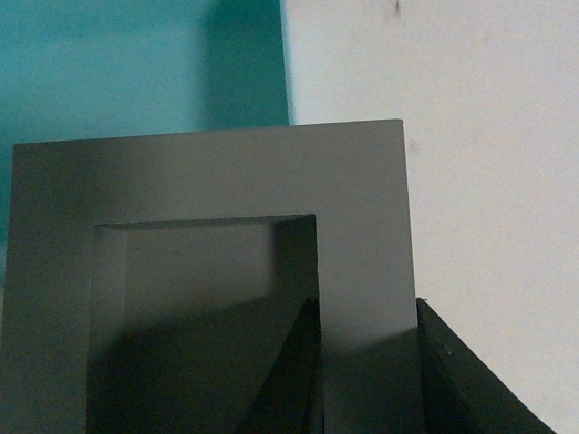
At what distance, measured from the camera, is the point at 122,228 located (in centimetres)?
10.6

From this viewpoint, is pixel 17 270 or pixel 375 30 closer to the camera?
pixel 17 270

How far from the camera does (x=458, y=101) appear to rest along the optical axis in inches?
13.08

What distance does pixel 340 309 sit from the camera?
8.8 cm

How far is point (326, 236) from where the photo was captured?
9.1cm

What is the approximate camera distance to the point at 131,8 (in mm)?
356

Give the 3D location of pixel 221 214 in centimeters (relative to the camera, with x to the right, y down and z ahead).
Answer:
(-1.4, -0.1, 9.6)

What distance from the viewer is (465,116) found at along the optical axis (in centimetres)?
32.8

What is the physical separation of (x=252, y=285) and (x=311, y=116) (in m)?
0.26

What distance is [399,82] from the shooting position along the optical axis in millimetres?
344

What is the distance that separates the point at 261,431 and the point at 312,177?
51mm

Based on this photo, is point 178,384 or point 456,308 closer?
point 178,384

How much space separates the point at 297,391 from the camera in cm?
7.1

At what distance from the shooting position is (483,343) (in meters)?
0.28

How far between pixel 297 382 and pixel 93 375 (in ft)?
0.16

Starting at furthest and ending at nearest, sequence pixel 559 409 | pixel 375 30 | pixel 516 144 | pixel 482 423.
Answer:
1. pixel 375 30
2. pixel 516 144
3. pixel 559 409
4. pixel 482 423

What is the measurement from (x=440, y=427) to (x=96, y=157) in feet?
0.29

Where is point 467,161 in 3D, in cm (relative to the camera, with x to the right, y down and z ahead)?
(13.1, -4.1, 31.7)

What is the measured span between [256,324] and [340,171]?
0.04m

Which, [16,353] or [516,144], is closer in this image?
[16,353]

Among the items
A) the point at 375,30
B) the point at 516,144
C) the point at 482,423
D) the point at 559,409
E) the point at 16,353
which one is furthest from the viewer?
the point at 375,30

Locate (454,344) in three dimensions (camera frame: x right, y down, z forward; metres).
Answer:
(0.030, 0.023, 0.080)

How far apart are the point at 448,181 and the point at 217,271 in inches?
9.76
